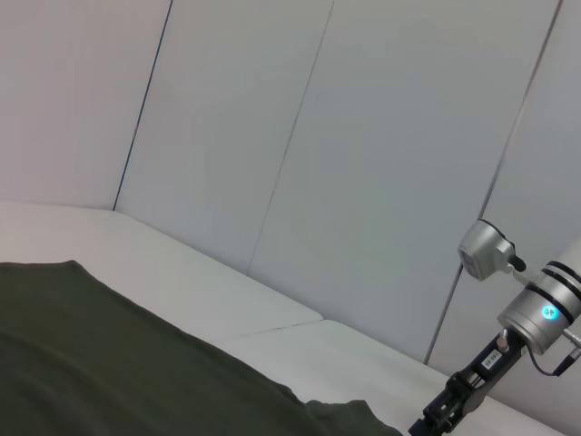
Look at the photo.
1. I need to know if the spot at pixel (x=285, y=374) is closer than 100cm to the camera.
yep
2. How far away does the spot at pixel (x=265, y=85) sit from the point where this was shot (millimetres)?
1072mm
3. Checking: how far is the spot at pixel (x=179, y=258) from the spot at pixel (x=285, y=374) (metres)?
0.425m
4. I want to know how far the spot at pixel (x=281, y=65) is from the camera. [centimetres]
105.7cm
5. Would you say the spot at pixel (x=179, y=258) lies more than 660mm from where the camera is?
yep
